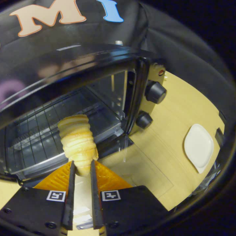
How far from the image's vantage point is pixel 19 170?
0.111m

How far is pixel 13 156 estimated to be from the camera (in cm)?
12.5

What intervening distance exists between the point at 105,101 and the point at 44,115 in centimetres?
16.9

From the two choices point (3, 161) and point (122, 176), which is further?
point (122, 176)

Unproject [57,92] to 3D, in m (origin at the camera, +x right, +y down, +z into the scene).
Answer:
(-0.042, -0.022, 0.066)

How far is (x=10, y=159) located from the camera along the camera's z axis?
0.357 feet

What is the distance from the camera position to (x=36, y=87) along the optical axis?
0.055m

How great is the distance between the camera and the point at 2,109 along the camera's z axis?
0.040 metres

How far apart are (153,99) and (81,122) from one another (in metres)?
0.116

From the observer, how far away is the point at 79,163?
4.73 inches

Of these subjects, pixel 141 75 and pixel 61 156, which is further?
pixel 61 156

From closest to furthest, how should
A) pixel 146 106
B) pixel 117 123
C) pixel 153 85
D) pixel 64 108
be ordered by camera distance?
pixel 153 85 → pixel 146 106 → pixel 117 123 → pixel 64 108

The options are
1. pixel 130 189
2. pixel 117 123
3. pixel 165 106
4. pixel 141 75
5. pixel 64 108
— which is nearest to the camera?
pixel 130 189

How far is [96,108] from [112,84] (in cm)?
10.9

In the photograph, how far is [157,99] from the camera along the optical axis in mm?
149

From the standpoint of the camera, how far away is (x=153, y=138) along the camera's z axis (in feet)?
0.873

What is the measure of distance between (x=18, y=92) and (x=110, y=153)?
0.211 m

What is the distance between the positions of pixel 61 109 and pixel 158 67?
9.80 inches

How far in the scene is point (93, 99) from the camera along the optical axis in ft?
0.884

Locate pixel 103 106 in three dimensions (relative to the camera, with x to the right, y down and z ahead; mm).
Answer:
(-33, -31, 251)

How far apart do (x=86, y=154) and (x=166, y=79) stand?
516 mm

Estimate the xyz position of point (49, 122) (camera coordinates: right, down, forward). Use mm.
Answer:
(-164, 11, 223)

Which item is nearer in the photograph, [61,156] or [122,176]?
[61,156]
